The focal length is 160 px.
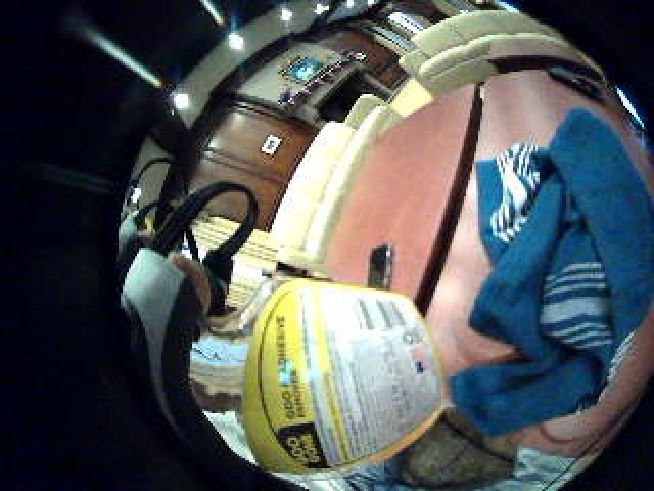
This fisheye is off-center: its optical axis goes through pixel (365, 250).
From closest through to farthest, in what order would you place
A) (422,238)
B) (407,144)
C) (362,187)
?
(422,238) < (407,144) < (362,187)

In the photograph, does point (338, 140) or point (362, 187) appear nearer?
point (362, 187)

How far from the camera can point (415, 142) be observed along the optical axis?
0.390 metres

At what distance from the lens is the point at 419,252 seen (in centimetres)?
26.7

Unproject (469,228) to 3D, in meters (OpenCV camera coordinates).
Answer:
(0.146, -0.033, 0.193)

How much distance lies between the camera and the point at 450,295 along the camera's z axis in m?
0.194

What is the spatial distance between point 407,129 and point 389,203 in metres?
0.332

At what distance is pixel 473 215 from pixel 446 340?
7.21 inches

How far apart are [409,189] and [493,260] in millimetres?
270

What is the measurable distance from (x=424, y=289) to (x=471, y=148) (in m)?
0.306

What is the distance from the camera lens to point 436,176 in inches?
11.21

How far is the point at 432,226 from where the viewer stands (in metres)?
0.260

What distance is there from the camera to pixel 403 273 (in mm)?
292

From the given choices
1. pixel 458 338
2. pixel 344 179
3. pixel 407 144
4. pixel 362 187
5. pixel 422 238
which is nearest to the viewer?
pixel 458 338

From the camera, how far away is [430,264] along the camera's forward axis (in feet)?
0.815

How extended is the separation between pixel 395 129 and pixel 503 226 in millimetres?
662

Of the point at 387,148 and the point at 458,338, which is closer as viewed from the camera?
the point at 458,338

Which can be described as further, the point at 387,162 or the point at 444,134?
the point at 387,162

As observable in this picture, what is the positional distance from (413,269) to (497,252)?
154 mm

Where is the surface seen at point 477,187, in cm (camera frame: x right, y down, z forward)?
(17.2, -9.9, 19.4)

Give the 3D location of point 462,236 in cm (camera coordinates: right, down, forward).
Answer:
(13.9, -2.1, 19.9)

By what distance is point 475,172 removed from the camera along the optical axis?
0.206 meters

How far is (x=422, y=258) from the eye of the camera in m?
0.260
